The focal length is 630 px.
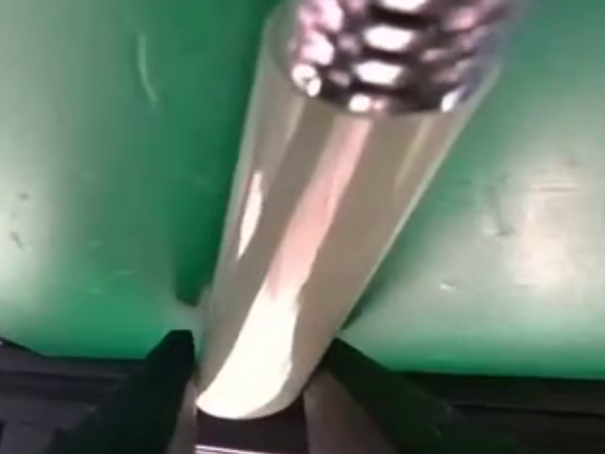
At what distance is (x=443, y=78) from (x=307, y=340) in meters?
0.05

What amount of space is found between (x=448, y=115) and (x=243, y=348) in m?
0.05

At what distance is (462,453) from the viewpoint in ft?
0.23

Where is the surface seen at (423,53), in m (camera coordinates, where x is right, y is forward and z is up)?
(0.008, 0.047, 0.012)

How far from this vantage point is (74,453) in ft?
0.20

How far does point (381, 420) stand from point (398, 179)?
33 millimetres

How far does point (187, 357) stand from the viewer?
0.09 m

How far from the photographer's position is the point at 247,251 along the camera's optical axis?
0.07 meters

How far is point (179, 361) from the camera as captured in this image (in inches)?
3.48

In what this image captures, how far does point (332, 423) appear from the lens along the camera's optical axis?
0.09m

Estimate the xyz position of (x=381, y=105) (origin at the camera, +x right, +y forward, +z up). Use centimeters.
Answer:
(0.6, 5.1, 0.9)

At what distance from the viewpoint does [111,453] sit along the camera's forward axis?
61mm

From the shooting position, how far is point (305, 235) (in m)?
0.07

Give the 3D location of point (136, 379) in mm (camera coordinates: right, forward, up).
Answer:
(-22, 80, -20)

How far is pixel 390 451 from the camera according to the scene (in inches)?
2.88
